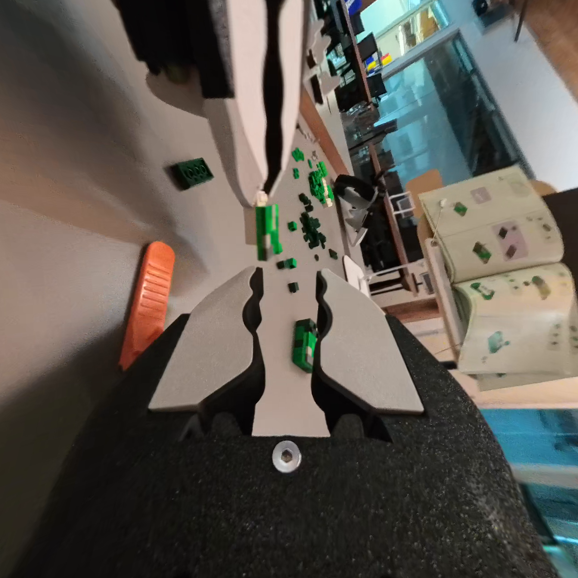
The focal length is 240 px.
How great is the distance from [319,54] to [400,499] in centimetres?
76.4

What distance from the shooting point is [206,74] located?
8.9 cm

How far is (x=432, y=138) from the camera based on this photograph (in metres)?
4.222

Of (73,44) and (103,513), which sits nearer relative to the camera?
(103,513)

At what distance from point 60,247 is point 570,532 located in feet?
21.665

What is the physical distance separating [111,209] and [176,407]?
11.4 cm

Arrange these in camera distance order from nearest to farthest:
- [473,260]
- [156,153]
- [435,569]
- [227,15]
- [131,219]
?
[435,569] < [227,15] < [131,219] < [156,153] < [473,260]

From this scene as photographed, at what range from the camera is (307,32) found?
130 mm

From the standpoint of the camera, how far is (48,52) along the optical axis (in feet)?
0.385

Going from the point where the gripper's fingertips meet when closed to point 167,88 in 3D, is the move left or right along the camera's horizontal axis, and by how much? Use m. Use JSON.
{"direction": "left", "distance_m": 0.056}

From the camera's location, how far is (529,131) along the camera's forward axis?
3307 mm

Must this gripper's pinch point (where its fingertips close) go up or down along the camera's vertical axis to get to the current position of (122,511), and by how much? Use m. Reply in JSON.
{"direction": "down", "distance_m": 0.048}

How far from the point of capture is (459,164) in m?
3.902

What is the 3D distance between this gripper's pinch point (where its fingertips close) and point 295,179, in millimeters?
284

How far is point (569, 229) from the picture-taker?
0.414m

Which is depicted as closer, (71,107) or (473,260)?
(71,107)

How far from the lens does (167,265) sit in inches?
5.46

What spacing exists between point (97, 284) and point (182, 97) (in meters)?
0.094

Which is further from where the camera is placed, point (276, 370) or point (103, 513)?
point (276, 370)

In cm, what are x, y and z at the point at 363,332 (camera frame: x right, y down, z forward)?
(2.6, 1.5, 8.6)

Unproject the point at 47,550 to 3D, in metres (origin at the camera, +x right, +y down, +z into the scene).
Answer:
(-0.041, 0.044, 0.041)

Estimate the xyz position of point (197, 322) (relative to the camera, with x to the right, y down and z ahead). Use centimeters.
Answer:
(-3.3, 1.2, 8.8)

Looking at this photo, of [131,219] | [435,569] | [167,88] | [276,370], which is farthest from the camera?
[276,370]

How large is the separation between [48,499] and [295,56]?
212 mm

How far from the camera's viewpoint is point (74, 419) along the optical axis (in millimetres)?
94

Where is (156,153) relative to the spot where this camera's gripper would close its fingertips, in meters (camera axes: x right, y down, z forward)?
(-0.087, -0.079, 0.015)

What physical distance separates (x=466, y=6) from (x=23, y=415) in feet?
23.140
